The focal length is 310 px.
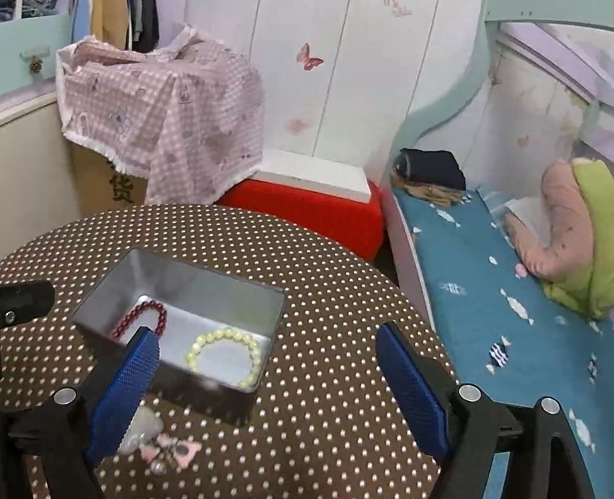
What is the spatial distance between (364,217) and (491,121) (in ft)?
3.001

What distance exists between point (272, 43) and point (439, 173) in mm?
978

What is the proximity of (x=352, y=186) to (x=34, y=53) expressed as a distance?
138.4 cm

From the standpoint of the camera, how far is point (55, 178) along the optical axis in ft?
2.638

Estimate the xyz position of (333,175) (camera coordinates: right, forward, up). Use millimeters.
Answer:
(130, 1453, 345)

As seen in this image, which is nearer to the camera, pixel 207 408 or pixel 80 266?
pixel 207 408

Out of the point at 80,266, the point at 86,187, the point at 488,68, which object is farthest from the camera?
the point at 488,68

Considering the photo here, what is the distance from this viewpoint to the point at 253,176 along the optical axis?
1343 mm

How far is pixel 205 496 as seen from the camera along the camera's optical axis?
0.164m

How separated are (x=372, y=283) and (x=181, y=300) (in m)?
0.229

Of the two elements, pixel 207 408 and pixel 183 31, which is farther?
pixel 183 31

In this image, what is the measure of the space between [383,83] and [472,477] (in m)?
1.595

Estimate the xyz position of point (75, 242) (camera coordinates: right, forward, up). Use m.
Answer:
(-0.293, 0.325, 0.010)

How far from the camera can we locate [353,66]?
1316mm

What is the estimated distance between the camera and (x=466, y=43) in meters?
1.164

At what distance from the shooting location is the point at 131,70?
27.69 inches

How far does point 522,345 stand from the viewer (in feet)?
2.524

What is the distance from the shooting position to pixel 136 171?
796mm

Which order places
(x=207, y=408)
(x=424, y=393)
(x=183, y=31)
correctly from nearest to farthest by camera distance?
(x=424, y=393) < (x=207, y=408) < (x=183, y=31)

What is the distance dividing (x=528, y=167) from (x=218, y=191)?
66.56 inches

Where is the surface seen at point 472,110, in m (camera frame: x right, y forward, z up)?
(0.880, 1.359, 0.702)

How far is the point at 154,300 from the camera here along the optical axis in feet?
0.947

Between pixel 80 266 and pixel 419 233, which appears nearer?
pixel 80 266
